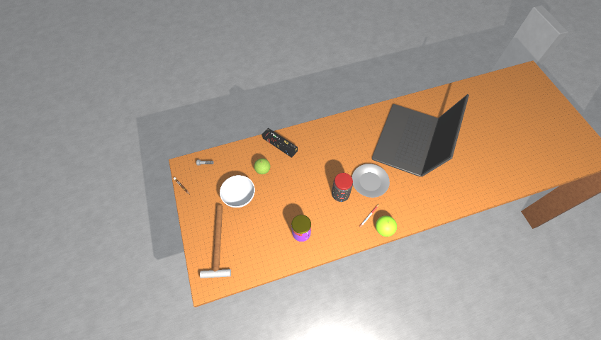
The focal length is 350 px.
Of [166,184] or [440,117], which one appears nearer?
[440,117]

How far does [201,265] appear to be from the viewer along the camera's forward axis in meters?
1.325

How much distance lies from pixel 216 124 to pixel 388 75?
1.409 meters

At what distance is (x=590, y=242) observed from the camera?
2135 mm

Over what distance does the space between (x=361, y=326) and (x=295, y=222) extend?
3.254 ft

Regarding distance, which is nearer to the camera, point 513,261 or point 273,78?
point 513,261

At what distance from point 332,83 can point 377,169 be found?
1.422 meters

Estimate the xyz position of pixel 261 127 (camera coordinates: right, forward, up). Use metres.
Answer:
(-0.289, 2.554, 0.310)

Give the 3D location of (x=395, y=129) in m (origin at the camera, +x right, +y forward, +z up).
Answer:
(0.434, 1.596, 0.184)

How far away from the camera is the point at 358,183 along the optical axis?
4.836 feet

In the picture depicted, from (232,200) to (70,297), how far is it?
133.3cm

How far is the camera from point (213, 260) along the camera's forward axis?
1.312 meters

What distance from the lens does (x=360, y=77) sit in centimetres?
277.6

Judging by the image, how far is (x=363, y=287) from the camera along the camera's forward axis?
6.632 feet

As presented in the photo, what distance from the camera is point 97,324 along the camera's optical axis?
193.8cm

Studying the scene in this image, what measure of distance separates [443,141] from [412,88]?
4.624 ft

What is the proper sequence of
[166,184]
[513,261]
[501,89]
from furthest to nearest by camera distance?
[166,184], [513,261], [501,89]

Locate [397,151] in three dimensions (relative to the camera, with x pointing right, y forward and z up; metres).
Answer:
(0.432, 1.539, 0.080)

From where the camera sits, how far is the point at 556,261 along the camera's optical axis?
6.831ft

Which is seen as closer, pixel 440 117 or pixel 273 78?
pixel 440 117

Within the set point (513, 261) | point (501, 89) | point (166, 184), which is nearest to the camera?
point (501, 89)

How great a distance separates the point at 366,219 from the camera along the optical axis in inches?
55.08

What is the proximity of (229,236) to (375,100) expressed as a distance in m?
1.740
